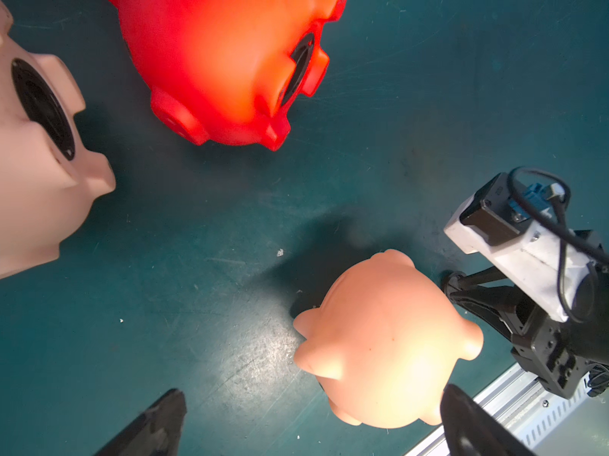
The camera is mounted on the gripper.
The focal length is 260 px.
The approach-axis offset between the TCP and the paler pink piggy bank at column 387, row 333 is 2 in.
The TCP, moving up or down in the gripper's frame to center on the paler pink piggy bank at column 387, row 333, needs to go 1 in down.
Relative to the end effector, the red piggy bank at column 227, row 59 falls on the left.
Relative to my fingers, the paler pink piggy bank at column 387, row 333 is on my right.
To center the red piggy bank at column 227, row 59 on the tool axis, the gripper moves 2 in left and 4 in up.
